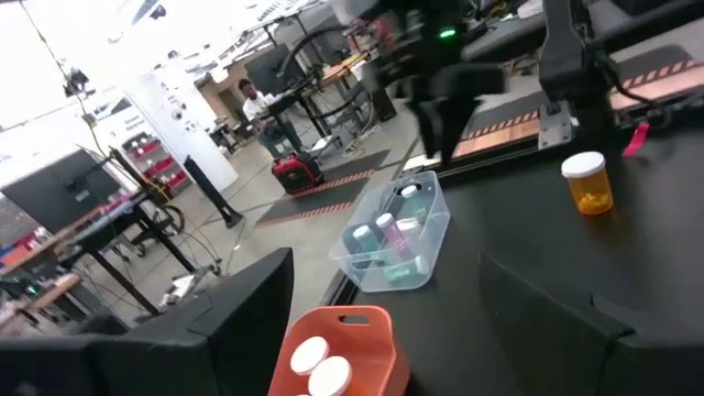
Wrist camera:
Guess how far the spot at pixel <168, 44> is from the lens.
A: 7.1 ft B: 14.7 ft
B: 14.7 ft
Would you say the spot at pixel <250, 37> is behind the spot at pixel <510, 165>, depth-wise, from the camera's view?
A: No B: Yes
B: Yes
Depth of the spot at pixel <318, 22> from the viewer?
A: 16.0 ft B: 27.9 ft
A: 16.0 ft
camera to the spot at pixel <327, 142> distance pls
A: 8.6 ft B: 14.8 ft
B: 14.8 ft
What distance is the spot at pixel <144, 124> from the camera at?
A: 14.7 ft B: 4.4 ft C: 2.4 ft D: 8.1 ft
A: 14.7 ft
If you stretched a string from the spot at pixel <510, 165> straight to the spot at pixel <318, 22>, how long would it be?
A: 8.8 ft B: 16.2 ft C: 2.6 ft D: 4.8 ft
B: 16.2 ft
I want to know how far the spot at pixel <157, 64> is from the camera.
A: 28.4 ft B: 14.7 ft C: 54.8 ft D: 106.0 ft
B: 14.7 ft
